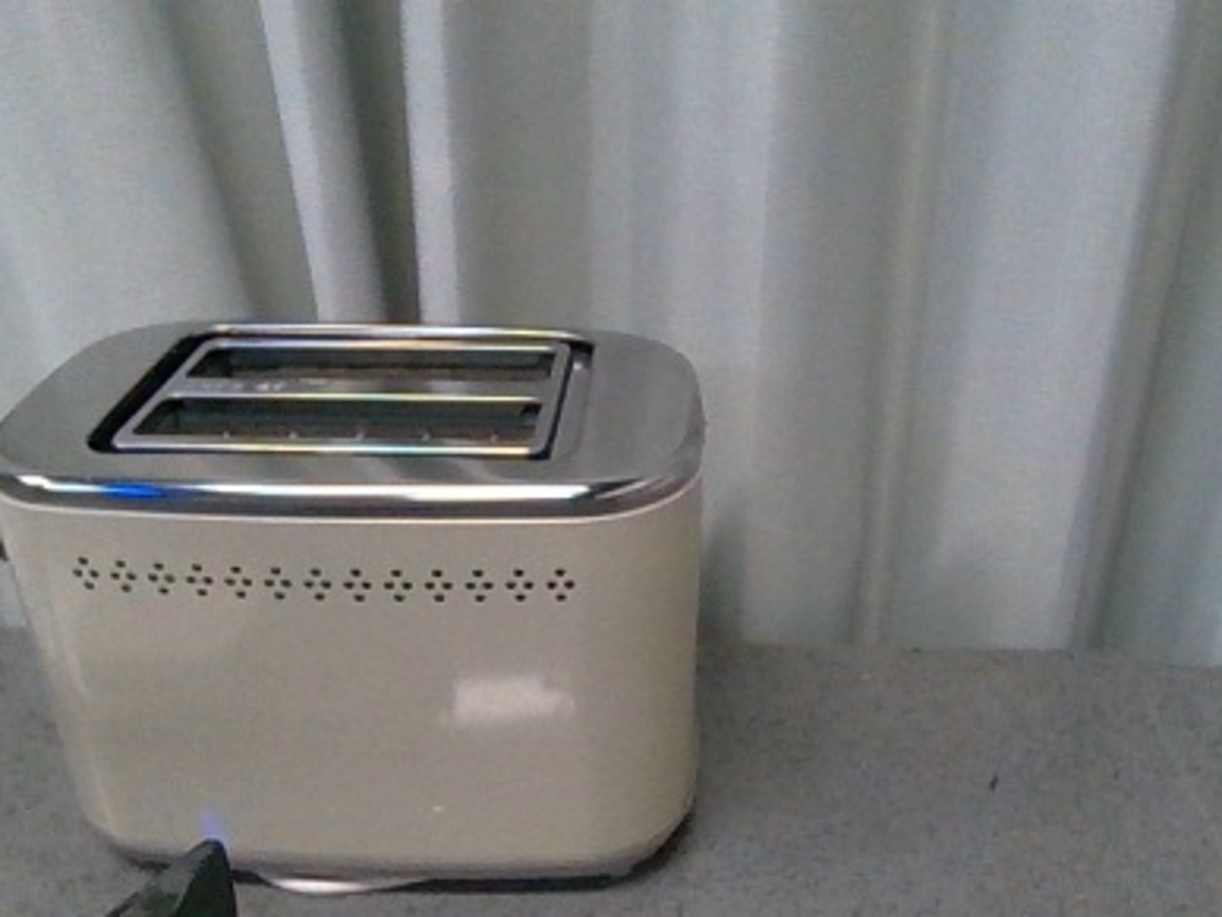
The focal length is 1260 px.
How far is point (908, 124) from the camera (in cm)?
56.9
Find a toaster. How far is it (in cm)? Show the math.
Position in the image: (357, 581)
Edges: (23, 599), (697, 614)
Apparent span = √((697 − 23)² + (614 − 599)²) = 674 px
Real span ≈ 23.7 cm
Depth = focal length × real span ÷ apparent span = 1260 × 23.7 ÷ 674 = 44.3 cm
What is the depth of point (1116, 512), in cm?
64.2
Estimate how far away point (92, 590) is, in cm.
42.4
